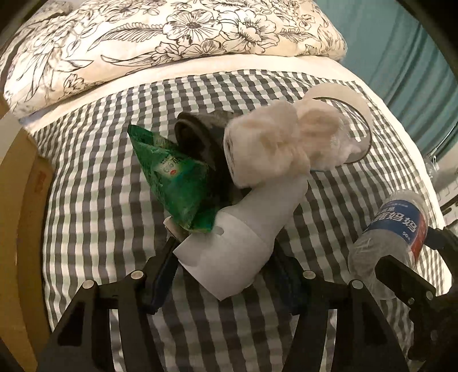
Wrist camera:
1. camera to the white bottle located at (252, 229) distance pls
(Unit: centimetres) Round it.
9cm.
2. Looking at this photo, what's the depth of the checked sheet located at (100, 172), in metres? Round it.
0.14m.
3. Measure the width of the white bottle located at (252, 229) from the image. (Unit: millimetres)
34mm.
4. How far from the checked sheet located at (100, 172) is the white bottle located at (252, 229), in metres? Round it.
0.15m.
